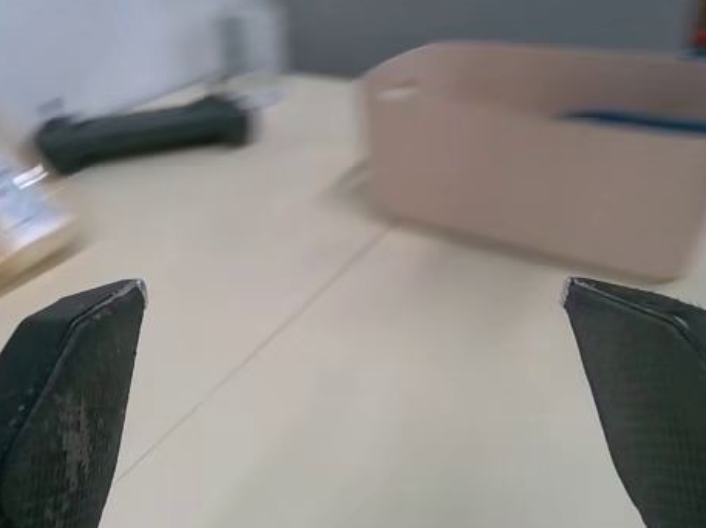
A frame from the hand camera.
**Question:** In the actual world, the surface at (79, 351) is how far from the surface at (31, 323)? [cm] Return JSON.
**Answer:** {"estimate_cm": 0.9}

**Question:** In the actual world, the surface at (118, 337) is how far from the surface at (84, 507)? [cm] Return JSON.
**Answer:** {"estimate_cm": 2.2}

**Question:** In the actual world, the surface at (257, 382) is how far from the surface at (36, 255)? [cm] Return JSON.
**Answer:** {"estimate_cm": 20.1}

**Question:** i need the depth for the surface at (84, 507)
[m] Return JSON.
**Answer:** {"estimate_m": 0.070}

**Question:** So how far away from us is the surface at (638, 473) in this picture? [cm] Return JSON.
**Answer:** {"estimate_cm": 8.6}

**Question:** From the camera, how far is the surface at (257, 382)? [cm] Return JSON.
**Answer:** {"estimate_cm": 31.4}

